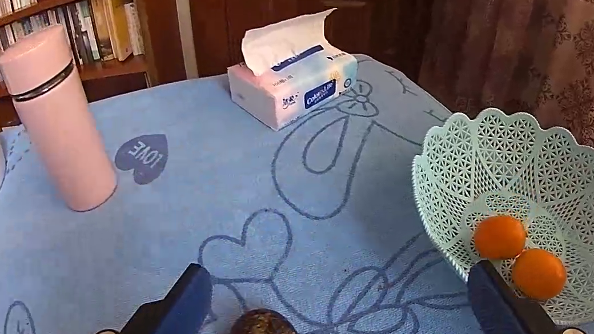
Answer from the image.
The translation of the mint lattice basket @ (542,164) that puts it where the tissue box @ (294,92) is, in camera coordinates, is 25.0 cm left, 7.4 cm up and 4.7 cm forward.
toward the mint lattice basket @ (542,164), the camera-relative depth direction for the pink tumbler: farther
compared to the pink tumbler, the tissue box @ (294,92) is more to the right in this shot.
